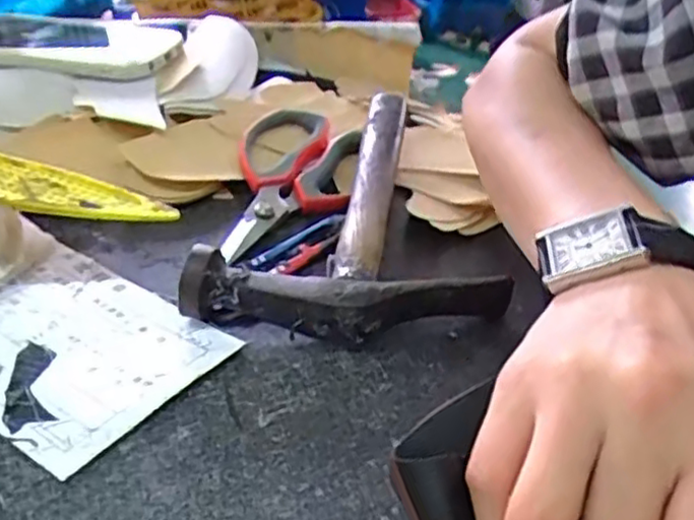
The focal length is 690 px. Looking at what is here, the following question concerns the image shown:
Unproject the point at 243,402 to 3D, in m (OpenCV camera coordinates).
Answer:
(-0.041, 0.057, 0.275)

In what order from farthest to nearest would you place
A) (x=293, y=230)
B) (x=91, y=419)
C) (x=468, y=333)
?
(x=293, y=230) > (x=468, y=333) > (x=91, y=419)

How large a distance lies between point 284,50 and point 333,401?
46.3 centimetres

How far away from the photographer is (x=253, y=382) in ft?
0.938

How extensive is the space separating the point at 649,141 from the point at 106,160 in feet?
0.968

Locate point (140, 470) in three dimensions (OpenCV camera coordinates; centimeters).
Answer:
(-7.3, 7.4, 24.4)

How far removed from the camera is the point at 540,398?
188mm

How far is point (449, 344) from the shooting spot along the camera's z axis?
0.316 meters

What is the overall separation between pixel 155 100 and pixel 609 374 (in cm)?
38.0

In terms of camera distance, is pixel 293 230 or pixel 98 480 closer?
pixel 98 480

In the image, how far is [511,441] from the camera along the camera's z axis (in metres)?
0.191

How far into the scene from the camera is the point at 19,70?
51.5 centimetres

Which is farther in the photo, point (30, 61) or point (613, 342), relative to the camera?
point (30, 61)

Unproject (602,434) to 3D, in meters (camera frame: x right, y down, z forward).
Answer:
(0.064, 0.044, 0.173)

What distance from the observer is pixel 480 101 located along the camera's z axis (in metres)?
0.364

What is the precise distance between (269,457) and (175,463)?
34mm

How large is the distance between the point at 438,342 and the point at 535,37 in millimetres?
171

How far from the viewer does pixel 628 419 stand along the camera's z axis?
171 mm

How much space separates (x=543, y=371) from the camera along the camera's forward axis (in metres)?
0.193

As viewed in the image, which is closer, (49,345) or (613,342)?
(613,342)

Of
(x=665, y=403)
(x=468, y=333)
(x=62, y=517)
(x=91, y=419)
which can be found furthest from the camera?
(x=468, y=333)

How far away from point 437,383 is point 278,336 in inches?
2.88

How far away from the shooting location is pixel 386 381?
291 mm
